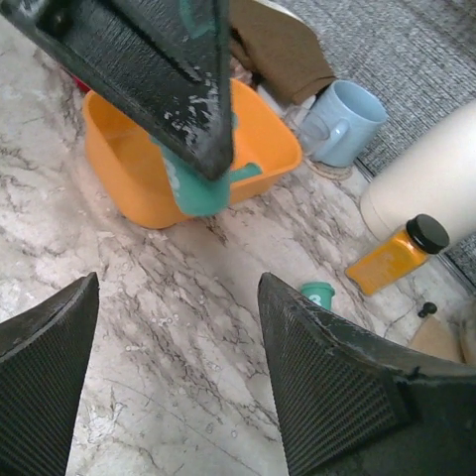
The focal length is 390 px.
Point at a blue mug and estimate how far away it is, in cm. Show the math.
Position in the image: (351, 124)
Edge pixels: (314, 103), (365, 146)
Size in the image = √((365 − 314)² + (146 − 103)²) = 67 px
True size ≈ 9.4 cm
Depth = focal length × true size ÷ size in the image = 390 × 9.4 ÷ 67 = 54.7 cm
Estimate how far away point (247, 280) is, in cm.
41.4
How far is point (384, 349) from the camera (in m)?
0.079
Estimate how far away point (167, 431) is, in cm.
30.2
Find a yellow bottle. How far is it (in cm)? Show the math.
Position in the image: (423, 237)
Edge pixels: (357, 284), (441, 224)
Size in the image = √((441 − 357)² + (284 − 224)²) = 103 px
True size ≈ 10.9 cm
Depth = focal length × true size ÷ size in the image = 390 × 10.9 ÷ 103 = 41.3 cm
